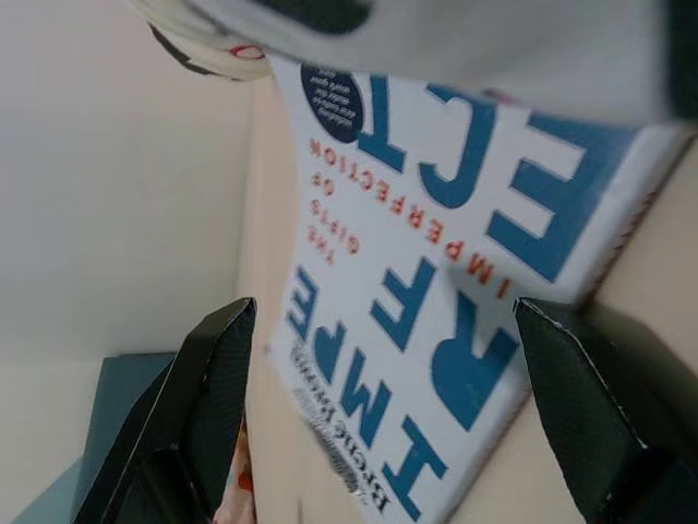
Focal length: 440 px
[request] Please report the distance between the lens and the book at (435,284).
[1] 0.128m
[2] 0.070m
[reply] [1] 0.128m
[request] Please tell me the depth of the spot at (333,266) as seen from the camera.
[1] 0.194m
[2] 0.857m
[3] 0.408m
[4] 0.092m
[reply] [1] 0.194m
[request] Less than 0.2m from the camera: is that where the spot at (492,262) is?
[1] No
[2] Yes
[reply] [2] Yes
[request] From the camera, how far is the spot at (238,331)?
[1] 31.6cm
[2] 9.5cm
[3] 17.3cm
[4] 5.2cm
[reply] [2] 9.5cm
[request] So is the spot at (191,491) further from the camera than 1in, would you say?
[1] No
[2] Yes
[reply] [2] Yes
